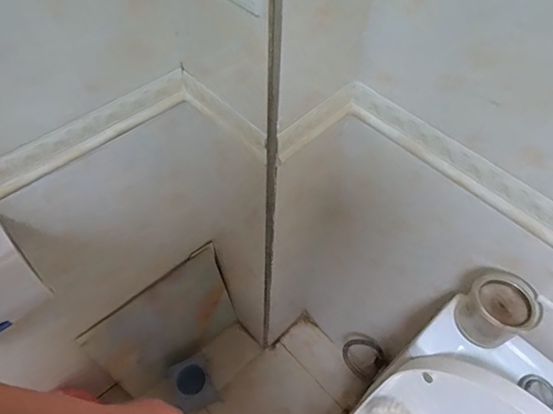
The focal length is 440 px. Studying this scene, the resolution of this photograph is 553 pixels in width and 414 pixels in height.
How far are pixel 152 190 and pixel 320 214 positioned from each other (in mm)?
372

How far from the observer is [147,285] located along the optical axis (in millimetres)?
1081

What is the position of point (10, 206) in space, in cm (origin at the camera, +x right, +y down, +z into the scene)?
(-41.5, -0.1, 66.1)

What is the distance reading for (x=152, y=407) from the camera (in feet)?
1.610

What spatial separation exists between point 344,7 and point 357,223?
486 mm

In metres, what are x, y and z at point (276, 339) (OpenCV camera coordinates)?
(0.000, 0.434, 1.425)

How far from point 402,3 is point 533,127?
23.7 cm

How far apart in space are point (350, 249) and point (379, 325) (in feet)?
0.704

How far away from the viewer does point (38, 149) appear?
62.6 cm

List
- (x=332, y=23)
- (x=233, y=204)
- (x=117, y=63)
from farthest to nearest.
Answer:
(x=233, y=204) > (x=117, y=63) > (x=332, y=23)

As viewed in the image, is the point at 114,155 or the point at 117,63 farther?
the point at 114,155

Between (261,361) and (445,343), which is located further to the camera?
(261,361)

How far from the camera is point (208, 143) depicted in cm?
88.9

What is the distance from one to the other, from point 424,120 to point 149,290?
2.539 feet

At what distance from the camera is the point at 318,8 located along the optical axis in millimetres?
552

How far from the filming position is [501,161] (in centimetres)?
61.2

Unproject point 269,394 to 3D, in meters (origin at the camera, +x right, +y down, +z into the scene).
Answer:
(-0.022, 0.576, 1.337)

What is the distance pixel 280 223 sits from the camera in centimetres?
100.5

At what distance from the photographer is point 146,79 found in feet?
2.332

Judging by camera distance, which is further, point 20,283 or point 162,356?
point 162,356

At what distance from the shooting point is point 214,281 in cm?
124.5

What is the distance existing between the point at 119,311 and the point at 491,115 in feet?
2.964

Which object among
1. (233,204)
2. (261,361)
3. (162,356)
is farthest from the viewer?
(261,361)
